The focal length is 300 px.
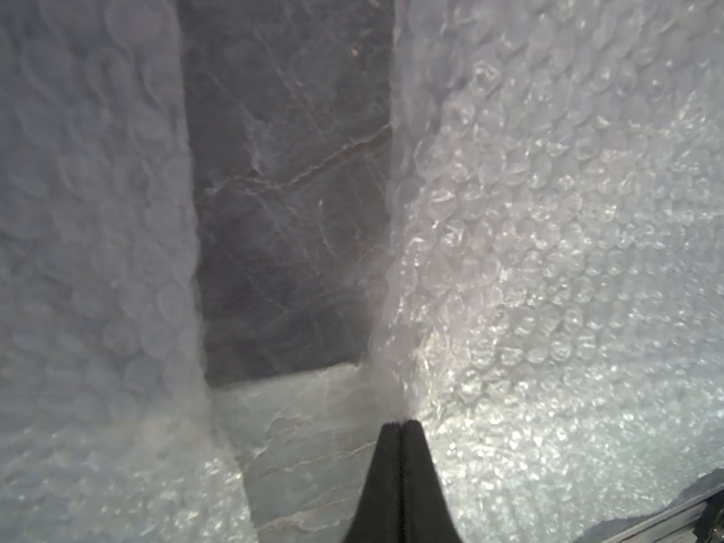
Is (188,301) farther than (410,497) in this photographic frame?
Yes

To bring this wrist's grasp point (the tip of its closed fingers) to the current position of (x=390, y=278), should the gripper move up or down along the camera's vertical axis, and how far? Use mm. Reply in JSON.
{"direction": "up", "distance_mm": 47}

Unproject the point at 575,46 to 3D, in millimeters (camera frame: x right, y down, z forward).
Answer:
(67, -66, 88)

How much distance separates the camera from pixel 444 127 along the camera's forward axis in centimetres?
9.0

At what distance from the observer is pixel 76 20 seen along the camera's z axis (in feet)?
0.228

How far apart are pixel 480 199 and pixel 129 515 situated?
154mm

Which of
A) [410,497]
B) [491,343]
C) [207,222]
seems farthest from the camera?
[491,343]

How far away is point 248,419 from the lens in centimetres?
11.2

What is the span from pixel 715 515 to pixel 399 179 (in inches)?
16.48

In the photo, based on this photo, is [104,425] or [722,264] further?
[722,264]

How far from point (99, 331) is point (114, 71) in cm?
6.2

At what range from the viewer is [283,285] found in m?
0.098

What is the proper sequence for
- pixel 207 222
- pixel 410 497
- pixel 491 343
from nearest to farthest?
pixel 410 497
pixel 207 222
pixel 491 343

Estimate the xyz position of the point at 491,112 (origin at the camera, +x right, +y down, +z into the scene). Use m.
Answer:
(0.041, -0.046, 0.090)

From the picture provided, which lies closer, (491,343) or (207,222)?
(207,222)

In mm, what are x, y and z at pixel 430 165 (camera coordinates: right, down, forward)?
(22, -31, 93)

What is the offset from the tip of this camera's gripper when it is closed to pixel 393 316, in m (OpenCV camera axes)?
(0.002, -0.034, 0.014)

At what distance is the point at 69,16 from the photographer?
0.069 m

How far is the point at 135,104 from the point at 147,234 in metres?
0.029

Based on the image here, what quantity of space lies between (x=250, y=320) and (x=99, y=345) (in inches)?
1.50

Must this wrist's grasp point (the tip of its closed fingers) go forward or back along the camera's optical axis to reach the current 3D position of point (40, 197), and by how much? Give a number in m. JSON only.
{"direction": "back", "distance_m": 0.017}

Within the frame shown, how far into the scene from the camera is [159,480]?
11.0cm

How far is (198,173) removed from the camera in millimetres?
83

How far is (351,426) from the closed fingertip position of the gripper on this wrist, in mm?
32

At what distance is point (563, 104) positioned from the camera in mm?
93

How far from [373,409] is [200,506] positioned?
0.069 meters

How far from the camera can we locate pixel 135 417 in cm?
10.1
